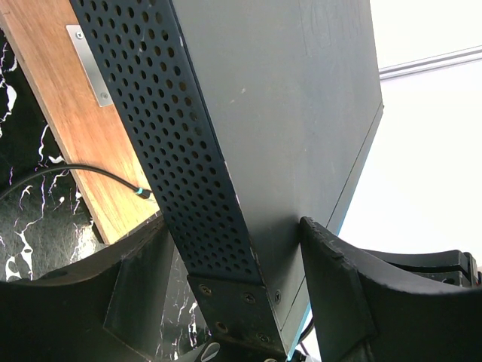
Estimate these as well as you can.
Please report the distance between the lens and the metal bracket located at (x=99, y=93). Answer in inches. Digits only. 15.0
Sideways distance, fingertips to the metal bracket located at (x=99, y=93) in inches? Digits only. Count right as positive. -7.3
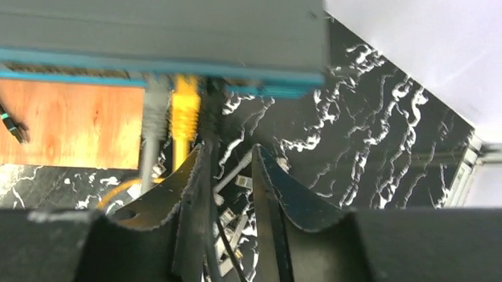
Please report the distance between the lens and the yellow plug. Answer in inches. Digits only. 6.4
Sideways distance, fingertips to the yellow plug in inches? Digits only. Count right as positive. -0.8
